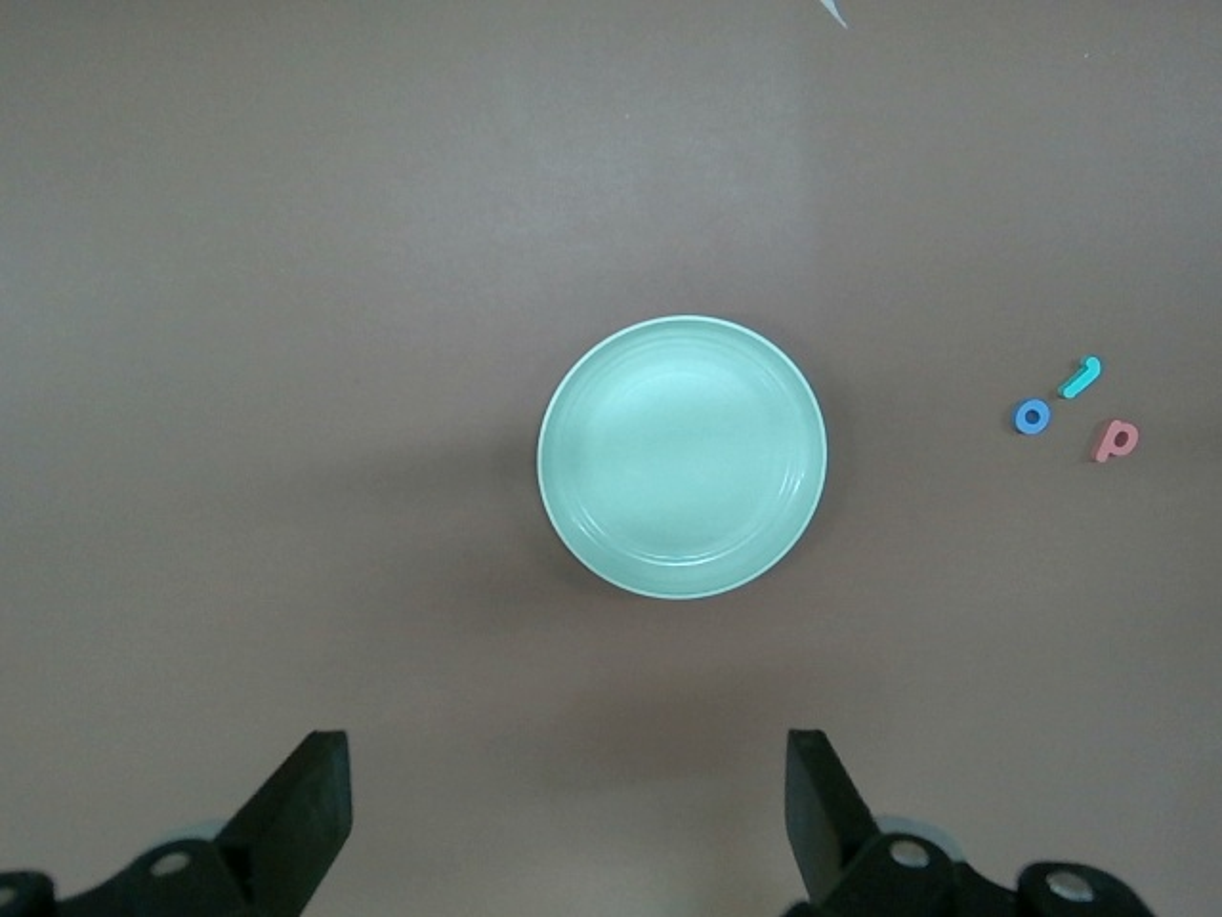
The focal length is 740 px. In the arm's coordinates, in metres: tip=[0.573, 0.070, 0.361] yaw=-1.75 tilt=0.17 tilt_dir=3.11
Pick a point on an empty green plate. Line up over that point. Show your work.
Empty green plate: at (682, 459)
Going straight down, the gripper lands at: (588, 426)
Offset right in the picture ≈ 0.066 m
Offset up in the picture ≈ -0.026 m
Picture right, in the arm's axes = (cos(yaw), sin(yaw)) = (cos(-1.75), sin(-1.75)) = (-0.178, -0.984)
Picture up, in the arm's axes = (-sin(yaw), cos(yaw)) = (0.984, -0.178)
Move = offset right · picture right + offset up · picture up = 0.066 · (-0.178, -0.984) + (-0.026) · (0.984, -0.178) = (-0.037, -0.060) m
New position = tip + move = (0.573, 0.070) + (-0.037, -0.060) = (0.536, 0.010) m
Length of the move = √((-0.037)² + (-0.060)²) = 0.070 m
Lined up before the move (within 0.02 m)? 0.070 ≥ 0.02, so no
